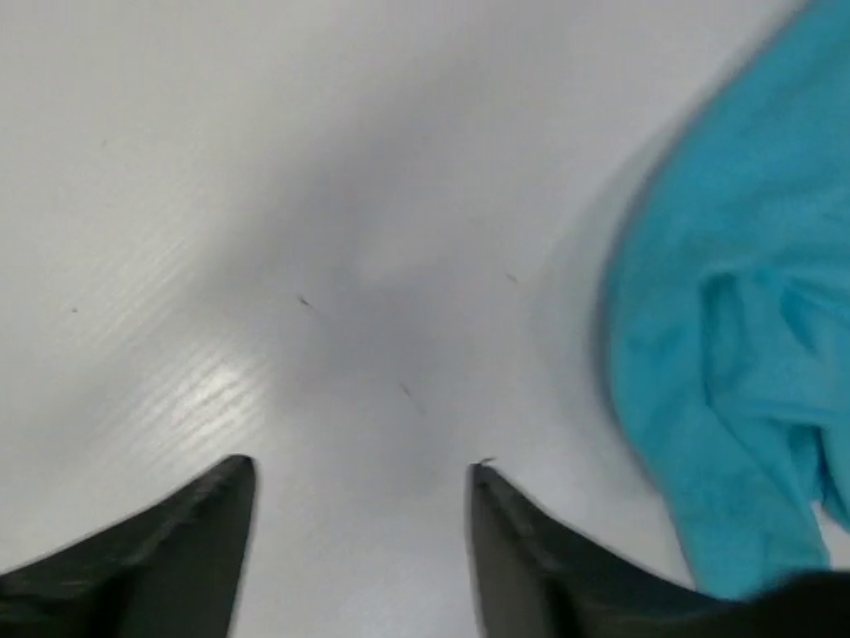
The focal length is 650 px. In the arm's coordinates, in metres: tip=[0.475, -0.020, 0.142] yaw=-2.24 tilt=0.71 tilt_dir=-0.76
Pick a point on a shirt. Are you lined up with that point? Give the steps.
Shirt: pixel (766, 333)
Spot straight below the gripper: (348, 392)
Error right in the picture ≈ 0.184 m
Error up in the picture ≈ 0.025 m
Picture right, in the arm's axes = (cos(yaw), sin(yaw)) = (cos(-2.24), sin(-2.24)) = (-0.620, -0.784)
Picture up, in the arm's axes = (-sin(yaw), cos(yaw)) = (0.784, -0.620)
Move = error right × picture right + error up × picture up = 0.184 × (-0.620, -0.784) + 0.025 × (0.784, -0.620) = (-0.094, -0.160) m
Target = tip + move = (0.475, -0.020) + (-0.094, -0.160) = (0.381, -0.180) m
Length of the move = √((-0.094)² + (-0.160)²) = 0.186 m
Lined up (within 0.02 m)? 0.186 ≥ 0.02, so no
